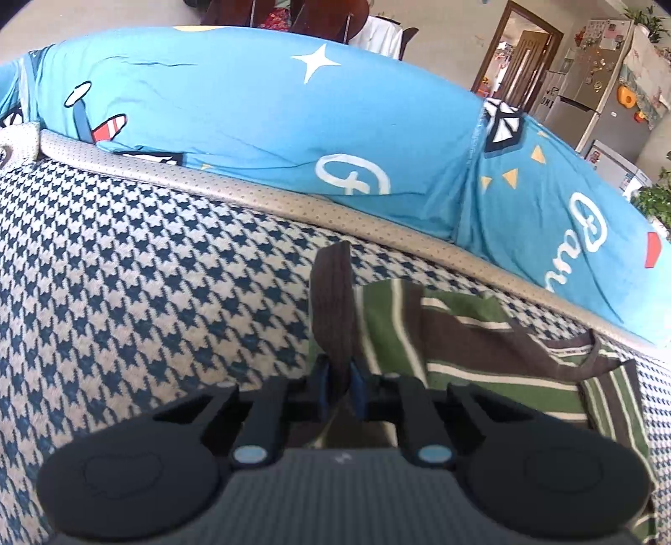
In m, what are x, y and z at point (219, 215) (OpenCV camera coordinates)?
(-0.116, -0.070, 0.274)

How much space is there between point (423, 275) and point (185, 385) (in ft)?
0.735

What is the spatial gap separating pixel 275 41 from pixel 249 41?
0.029 m

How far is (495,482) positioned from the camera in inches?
1.84

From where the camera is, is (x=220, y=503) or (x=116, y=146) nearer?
(x=220, y=503)

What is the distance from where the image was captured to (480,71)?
9.659 feet

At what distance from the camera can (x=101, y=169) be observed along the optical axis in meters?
0.263

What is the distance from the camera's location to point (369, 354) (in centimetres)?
21.0

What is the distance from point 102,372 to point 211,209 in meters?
0.183

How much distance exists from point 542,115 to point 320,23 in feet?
7.072

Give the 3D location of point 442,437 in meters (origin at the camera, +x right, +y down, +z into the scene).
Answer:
(0.023, 0.034, 0.064)

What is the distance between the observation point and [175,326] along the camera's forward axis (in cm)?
19.0

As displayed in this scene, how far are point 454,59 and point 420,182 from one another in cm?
394.1

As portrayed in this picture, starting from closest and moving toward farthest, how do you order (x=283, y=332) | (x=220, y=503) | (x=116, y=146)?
(x=220, y=503)
(x=283, y=332)
(x=116, y=146)

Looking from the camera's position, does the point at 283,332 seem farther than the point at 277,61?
No

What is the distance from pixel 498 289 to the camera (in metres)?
0.316

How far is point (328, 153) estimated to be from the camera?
0.968 ft

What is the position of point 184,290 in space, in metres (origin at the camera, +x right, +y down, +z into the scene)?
(-0.116, 0.001, 0.210)

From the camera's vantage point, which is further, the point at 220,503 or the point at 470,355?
the point at 470,355

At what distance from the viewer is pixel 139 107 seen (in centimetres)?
27.5

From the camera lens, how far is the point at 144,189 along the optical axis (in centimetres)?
27.0

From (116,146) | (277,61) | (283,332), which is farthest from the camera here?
(116,146)
